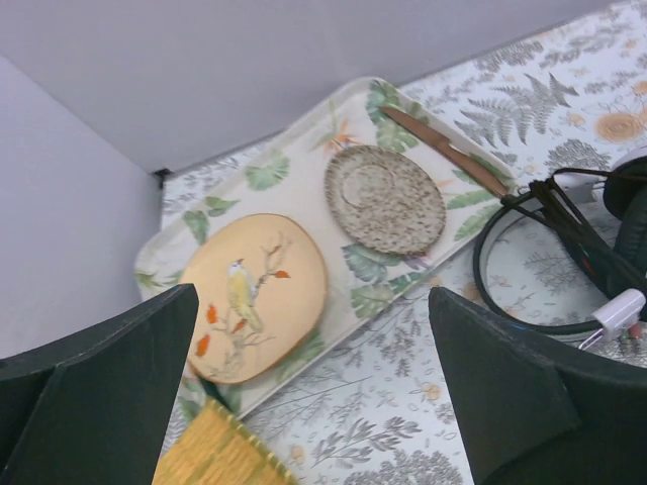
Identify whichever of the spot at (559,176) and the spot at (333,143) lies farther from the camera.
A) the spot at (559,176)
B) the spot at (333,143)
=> B
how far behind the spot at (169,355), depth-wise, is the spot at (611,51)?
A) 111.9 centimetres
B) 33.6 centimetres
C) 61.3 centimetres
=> B
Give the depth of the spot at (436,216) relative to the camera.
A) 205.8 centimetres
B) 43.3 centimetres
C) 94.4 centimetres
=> B
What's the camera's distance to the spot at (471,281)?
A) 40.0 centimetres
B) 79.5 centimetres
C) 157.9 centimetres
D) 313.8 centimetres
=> A
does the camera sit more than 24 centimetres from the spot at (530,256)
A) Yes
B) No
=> A
